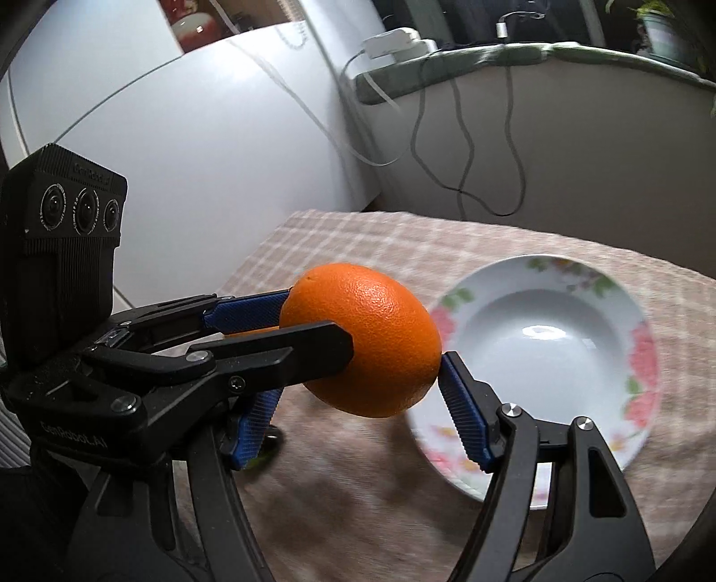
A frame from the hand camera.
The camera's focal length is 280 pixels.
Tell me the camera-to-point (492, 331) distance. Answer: It's 188 millimeters away.
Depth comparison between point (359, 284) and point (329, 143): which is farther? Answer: Point (329, 143) is further.
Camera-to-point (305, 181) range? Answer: Around 548 millimeters.
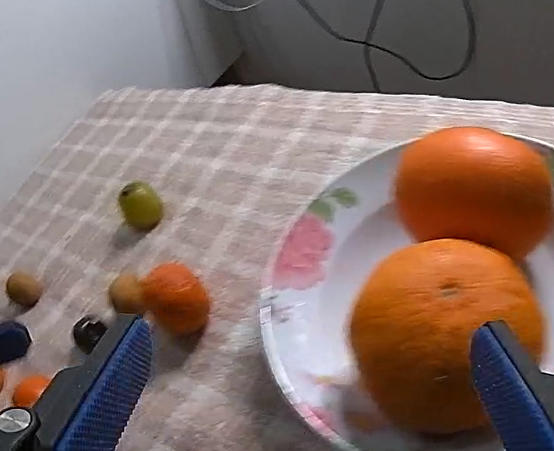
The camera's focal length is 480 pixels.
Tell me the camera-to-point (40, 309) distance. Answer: It's 324 millimeters away.
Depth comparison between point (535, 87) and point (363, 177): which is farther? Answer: Point (535, 87) is further.
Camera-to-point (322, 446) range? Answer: Around 197 millimeters.
